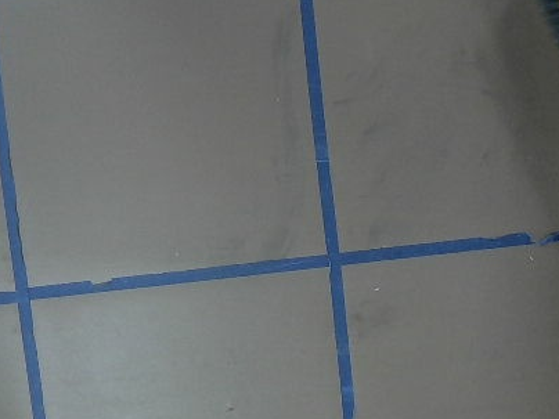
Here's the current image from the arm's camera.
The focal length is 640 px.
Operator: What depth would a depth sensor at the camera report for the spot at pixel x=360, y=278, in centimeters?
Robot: 49.7
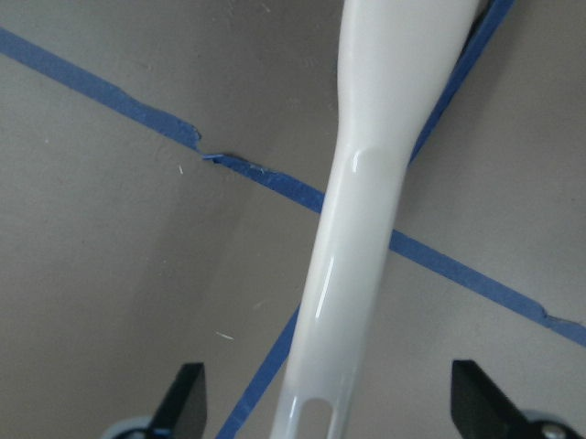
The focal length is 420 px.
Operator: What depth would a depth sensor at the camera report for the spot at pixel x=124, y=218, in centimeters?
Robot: 20.2
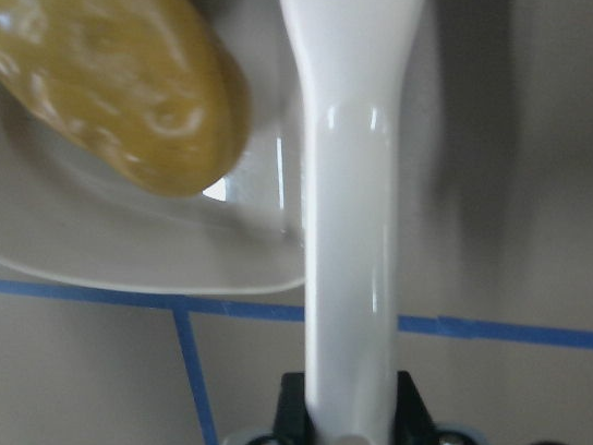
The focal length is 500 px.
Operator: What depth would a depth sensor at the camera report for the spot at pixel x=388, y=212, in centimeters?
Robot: 12.0
